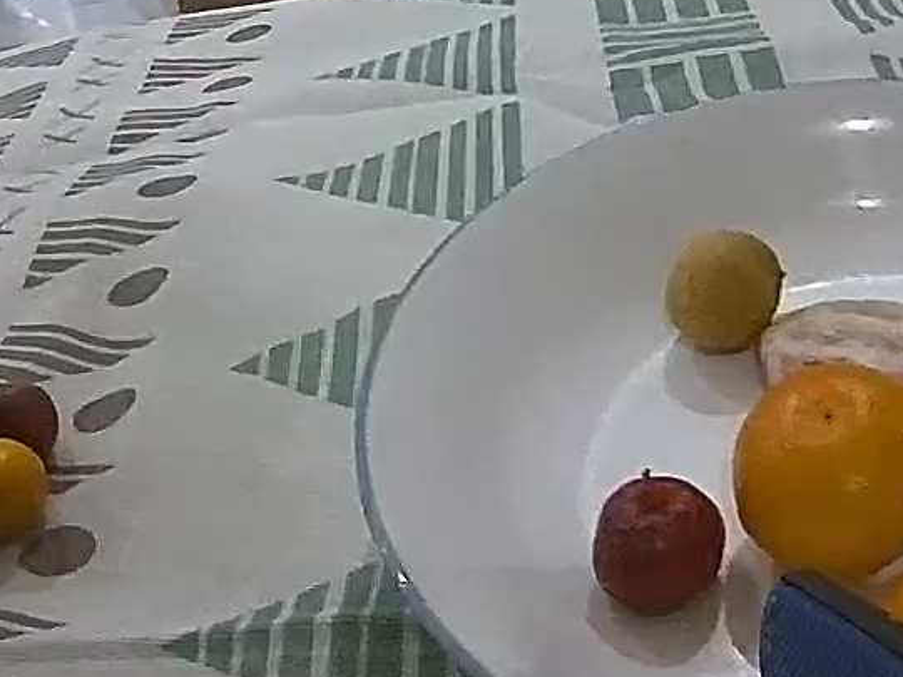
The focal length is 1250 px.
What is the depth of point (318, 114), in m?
0.422
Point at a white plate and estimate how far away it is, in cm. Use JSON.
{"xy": [529, 375], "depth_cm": 26.2}
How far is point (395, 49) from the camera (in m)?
0.462
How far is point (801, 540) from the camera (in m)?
0.203
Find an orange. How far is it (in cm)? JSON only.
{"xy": [835, 443], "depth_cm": 20.1}
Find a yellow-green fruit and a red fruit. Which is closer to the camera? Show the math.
Yellow-green fruit: pixel (723, 285), depth ~ 26.4 cm
Red fruit: pixel (658, 549), depth ~ 21.0 cm
Comparison: 21.0 < 26.4
Answer: red fruit
